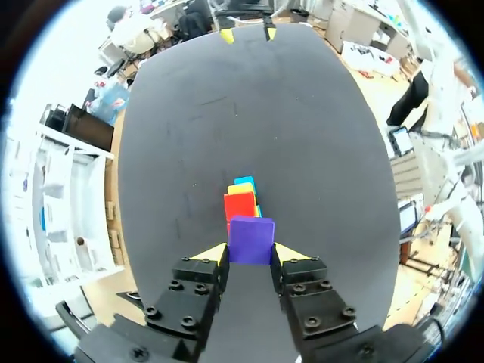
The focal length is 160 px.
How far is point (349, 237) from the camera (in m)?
0.260
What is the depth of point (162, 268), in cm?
28.3
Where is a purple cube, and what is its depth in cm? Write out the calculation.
Pixel: (251, 236)
Edges: (229, 239), (273, 242)
Size in the image = √((273 - 229)² + (242 - 239)²) = 44 px
Actual size ≈ 3.1 cm
Distance = focal length × actual size / size in the image = 160 × 3.1 / 44 = 11.3 cm
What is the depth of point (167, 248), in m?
0.288
